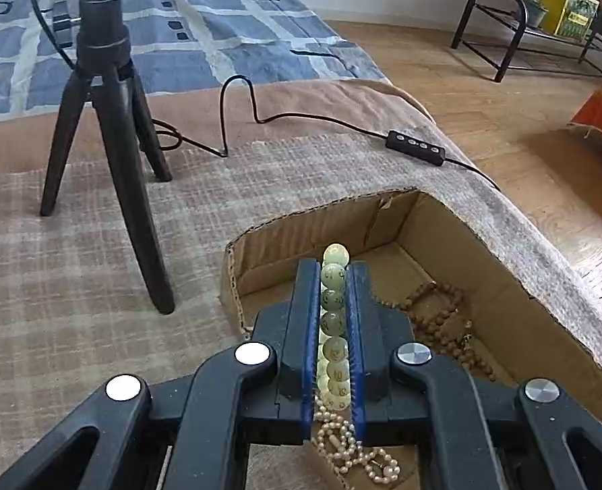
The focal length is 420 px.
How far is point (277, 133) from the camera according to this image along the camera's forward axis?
1.404 ft

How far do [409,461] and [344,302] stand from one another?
0.17 metres

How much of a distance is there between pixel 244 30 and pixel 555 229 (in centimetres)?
90.4

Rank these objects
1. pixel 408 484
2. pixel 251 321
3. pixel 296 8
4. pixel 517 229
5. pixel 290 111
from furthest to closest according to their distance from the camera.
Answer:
1. pixel 296 8
2. pixel 290 111
3. pixel 517 229
4. pixel 251 321
5. pixel 408 484

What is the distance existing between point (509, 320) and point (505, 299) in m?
0.02

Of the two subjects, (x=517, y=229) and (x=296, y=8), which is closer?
(x=517, y=229)

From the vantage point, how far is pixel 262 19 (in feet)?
2.27

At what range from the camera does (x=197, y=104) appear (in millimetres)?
430

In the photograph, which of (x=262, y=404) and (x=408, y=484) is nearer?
(x=262, y=404)

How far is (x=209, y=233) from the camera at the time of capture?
1.059ft

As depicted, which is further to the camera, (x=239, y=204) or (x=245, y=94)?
(x=245, y=94)

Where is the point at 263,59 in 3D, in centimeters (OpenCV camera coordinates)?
(-5.7, -26.6, 56.0)

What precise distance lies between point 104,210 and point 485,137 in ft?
3.92

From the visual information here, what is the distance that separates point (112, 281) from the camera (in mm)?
278

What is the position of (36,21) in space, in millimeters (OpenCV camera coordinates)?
(-469, -351, 531)

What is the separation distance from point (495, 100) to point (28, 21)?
1530 millimetres

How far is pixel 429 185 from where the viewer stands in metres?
0.41

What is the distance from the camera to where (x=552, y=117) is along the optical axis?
1.44m

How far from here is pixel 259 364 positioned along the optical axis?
0.08m

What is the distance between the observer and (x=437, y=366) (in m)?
0.08

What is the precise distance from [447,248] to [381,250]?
0.184 feet

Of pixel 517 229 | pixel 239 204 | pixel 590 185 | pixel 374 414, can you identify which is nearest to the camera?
pixel 374 414

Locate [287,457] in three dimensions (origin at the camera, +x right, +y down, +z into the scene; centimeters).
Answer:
(-1.0, 12.7, 22.4)
